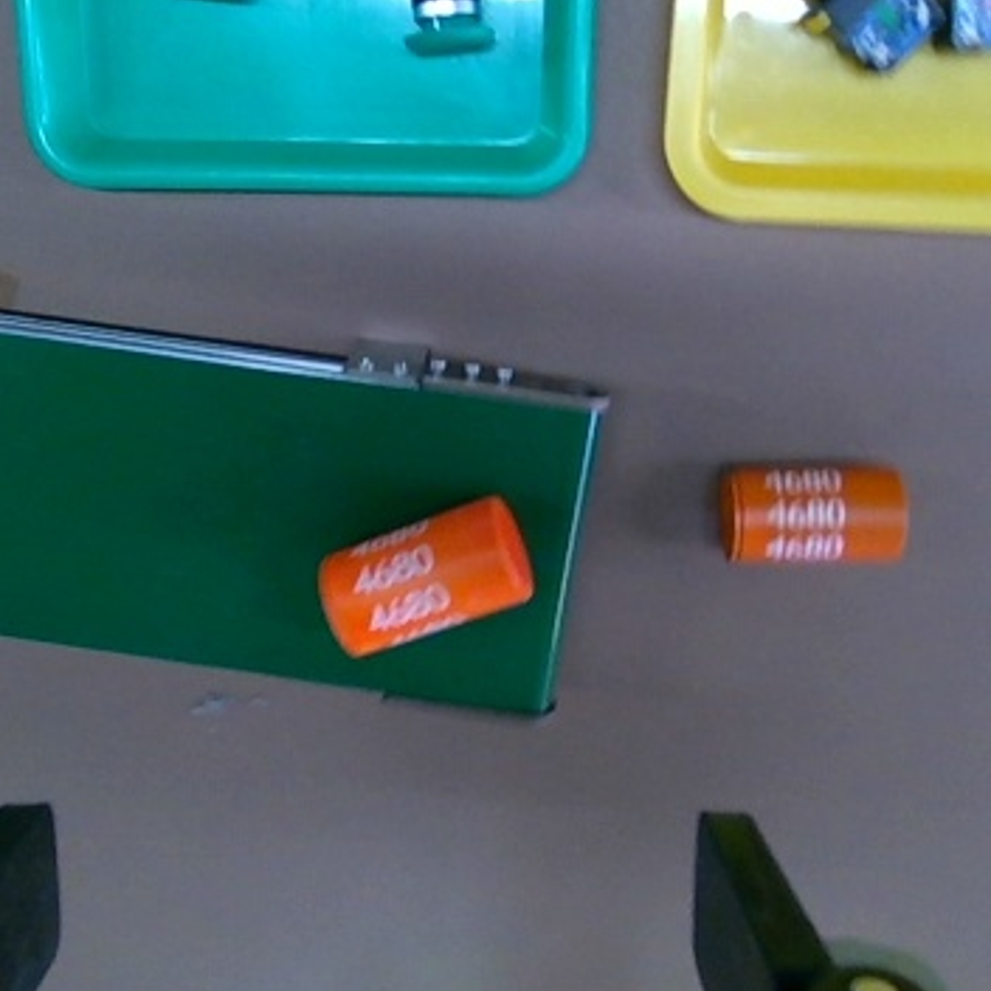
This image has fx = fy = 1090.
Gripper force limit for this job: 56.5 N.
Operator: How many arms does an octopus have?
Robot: Eight
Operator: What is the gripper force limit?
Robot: 56.5 N
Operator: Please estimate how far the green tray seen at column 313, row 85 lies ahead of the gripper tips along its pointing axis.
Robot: 358 millimetres.
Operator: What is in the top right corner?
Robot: A yellow tray
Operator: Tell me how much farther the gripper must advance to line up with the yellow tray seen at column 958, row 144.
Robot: 341 millimetres.
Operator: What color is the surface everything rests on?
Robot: Greyish brown
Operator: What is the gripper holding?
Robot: Nothing
